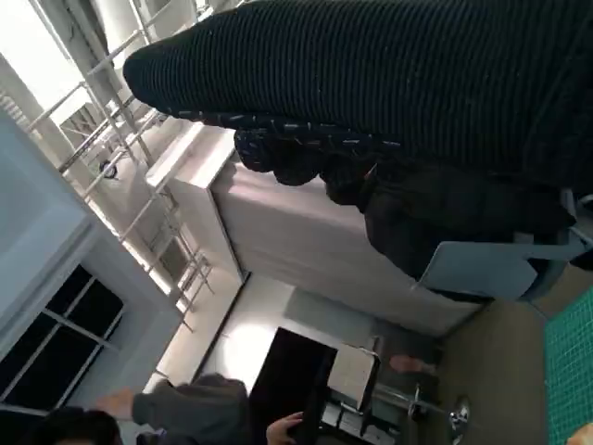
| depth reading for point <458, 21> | 5 centimeters |
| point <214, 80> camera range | 7 centimeters |
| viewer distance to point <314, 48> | 6 centimeters |
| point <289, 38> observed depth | 6 centimeters |
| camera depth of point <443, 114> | 6 centimeters |
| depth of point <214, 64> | 7 centimeters |
